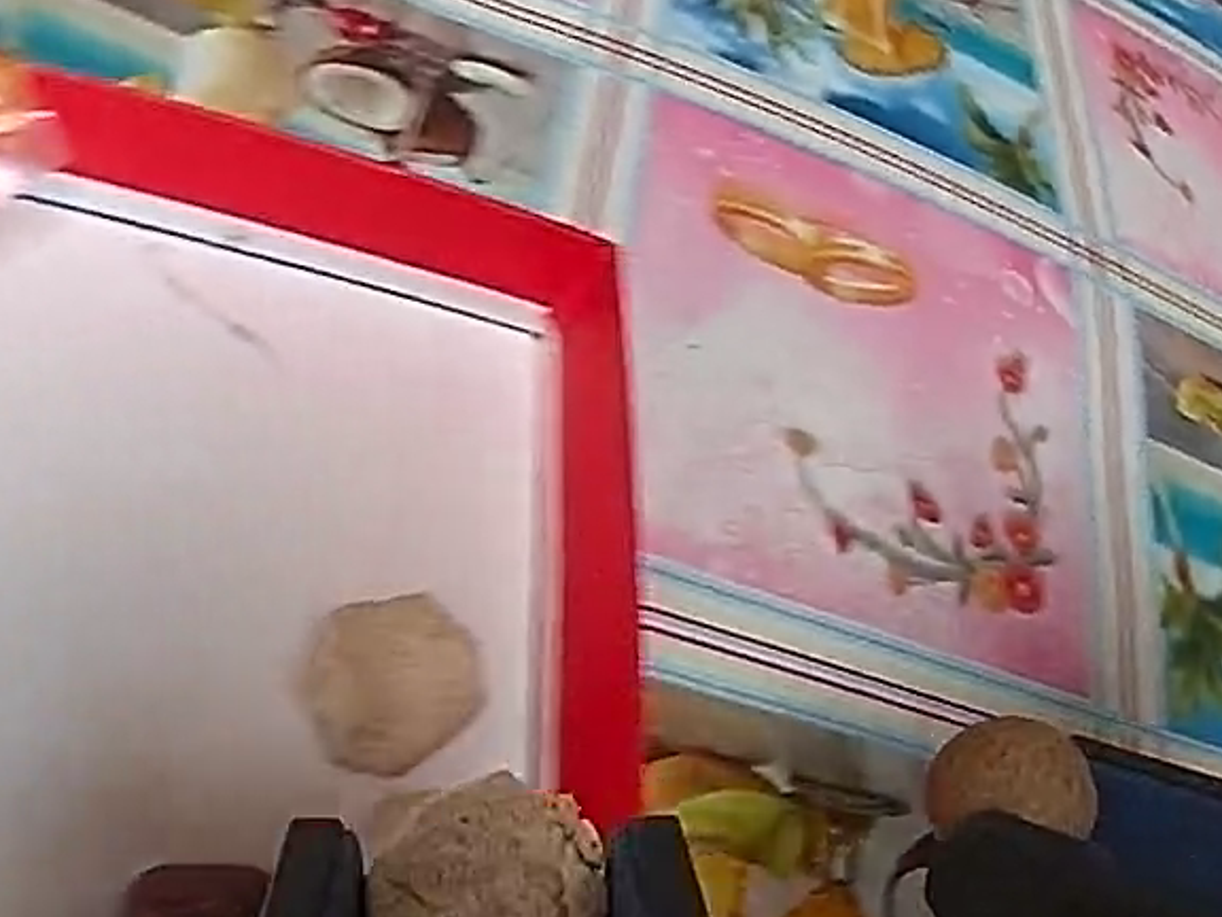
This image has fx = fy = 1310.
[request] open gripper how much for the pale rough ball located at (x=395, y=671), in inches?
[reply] 1.1 in.
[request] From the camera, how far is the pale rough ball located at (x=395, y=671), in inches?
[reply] 7.5 in.
